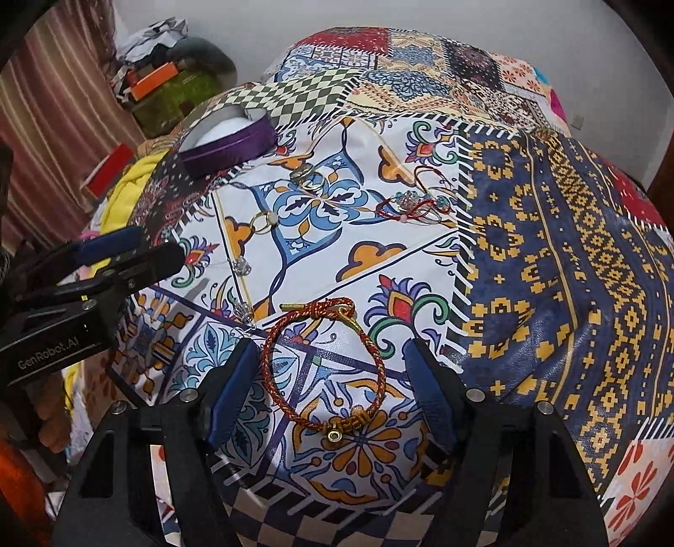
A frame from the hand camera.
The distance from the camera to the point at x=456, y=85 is 26.6 cm.
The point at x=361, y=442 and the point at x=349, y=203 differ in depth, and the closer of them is the point at x=361, y=442.
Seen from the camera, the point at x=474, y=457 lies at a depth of 4.5 cm.
